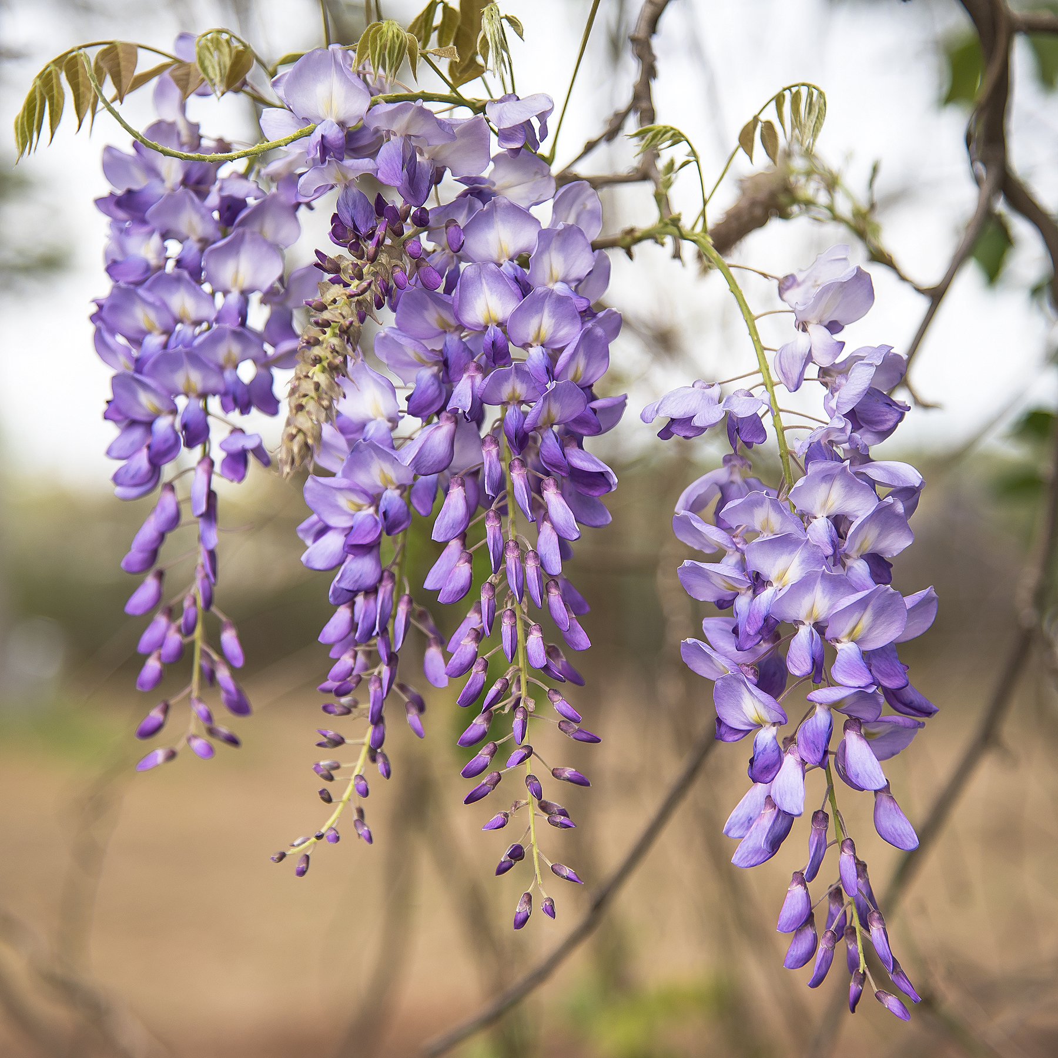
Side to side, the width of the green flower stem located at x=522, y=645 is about 0.2 centimetres.
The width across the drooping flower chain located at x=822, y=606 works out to 7.1 centimetres.
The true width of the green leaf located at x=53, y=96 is 0.7 centimetres.
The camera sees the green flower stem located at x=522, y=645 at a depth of 42.8 centimetres.
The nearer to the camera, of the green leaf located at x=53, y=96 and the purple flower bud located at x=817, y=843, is the purple flower bud.
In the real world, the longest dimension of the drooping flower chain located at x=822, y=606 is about 20.9 centimetres.
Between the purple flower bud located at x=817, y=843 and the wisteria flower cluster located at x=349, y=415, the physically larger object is the wisteria flower cluster.
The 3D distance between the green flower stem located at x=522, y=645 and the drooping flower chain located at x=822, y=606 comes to 9.1 centimetres.
